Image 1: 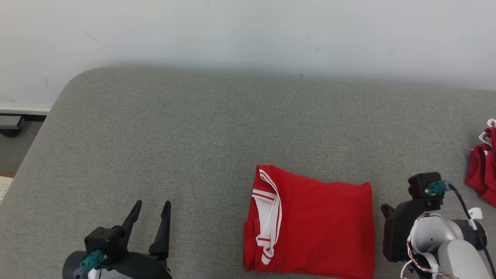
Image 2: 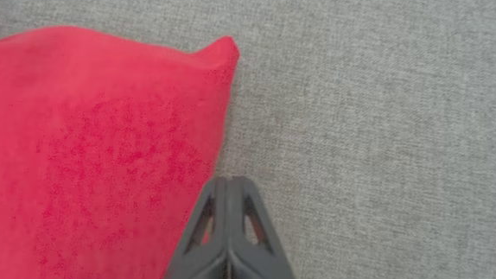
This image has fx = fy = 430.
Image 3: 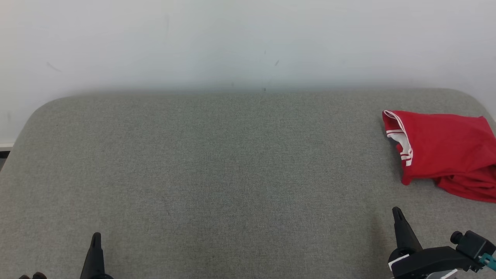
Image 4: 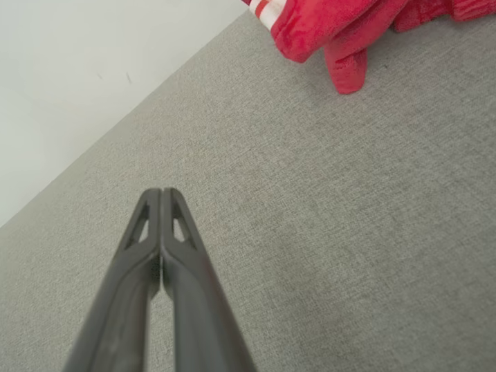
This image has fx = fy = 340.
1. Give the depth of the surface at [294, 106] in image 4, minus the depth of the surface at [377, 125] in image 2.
69mm
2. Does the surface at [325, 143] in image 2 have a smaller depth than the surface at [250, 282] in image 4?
yes
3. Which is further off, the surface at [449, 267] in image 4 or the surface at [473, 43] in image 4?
the surface at [473, 43] in image 4
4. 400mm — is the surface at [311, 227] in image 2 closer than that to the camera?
yes
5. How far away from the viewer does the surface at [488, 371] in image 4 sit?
130mm
